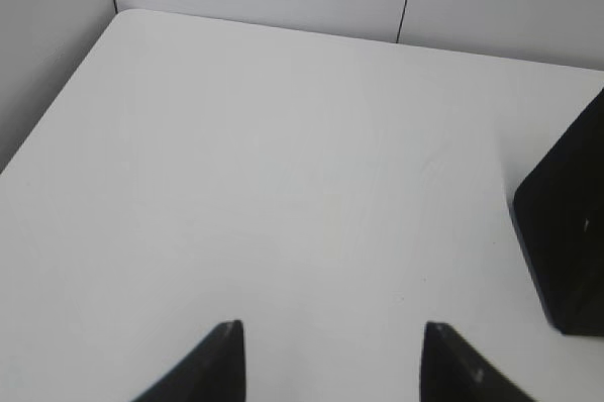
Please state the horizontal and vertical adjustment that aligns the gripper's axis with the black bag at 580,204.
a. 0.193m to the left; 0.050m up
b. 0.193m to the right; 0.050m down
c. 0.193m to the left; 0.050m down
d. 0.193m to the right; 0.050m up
b
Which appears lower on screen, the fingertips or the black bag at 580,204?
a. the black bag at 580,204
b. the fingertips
b
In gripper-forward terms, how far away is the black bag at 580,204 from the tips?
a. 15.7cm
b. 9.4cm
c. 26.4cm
c
